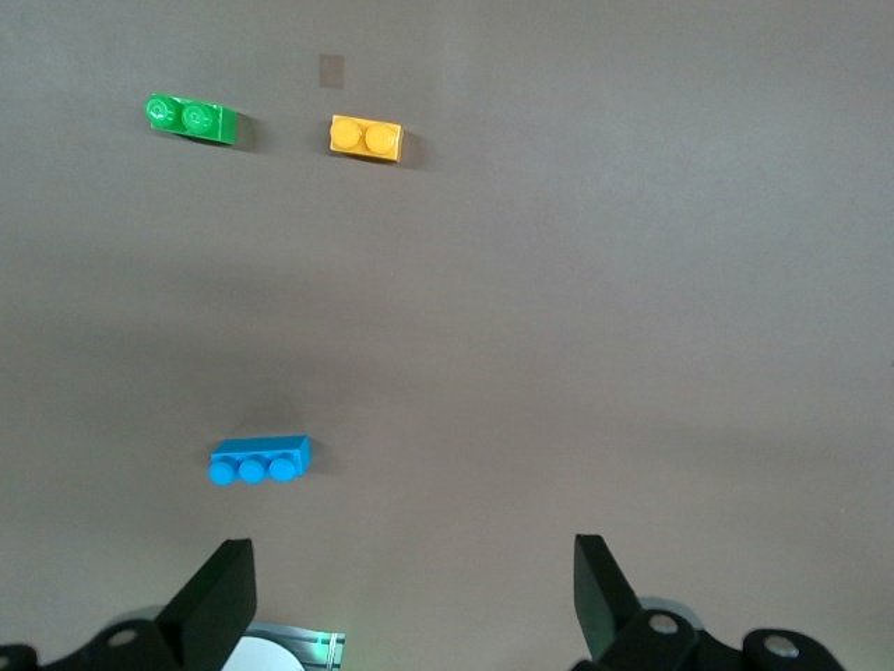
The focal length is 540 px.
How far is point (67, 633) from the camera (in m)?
0.674
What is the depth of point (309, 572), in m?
0.660
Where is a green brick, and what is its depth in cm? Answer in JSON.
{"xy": [190, 118], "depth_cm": 47.6}
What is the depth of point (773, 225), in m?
0.568
